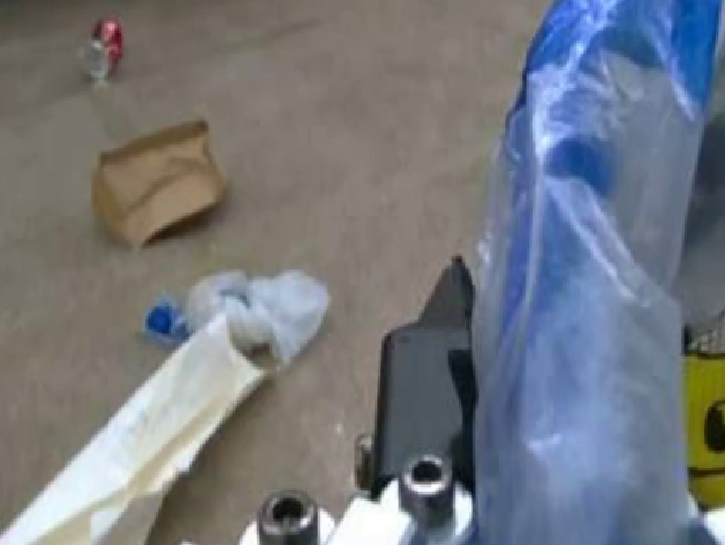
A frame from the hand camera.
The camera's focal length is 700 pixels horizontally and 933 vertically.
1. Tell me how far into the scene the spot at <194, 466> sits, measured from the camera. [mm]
Its depth is about 599 mm.
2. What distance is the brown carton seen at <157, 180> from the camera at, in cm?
Somewhere near 88.0 cm.
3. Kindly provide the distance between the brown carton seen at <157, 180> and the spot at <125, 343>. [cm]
My estimate is 19.8 cm.
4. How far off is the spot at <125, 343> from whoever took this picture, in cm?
74.0 cm, roughly.
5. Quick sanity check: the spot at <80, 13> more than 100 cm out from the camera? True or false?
true
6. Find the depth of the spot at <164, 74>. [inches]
About 51.7 in.
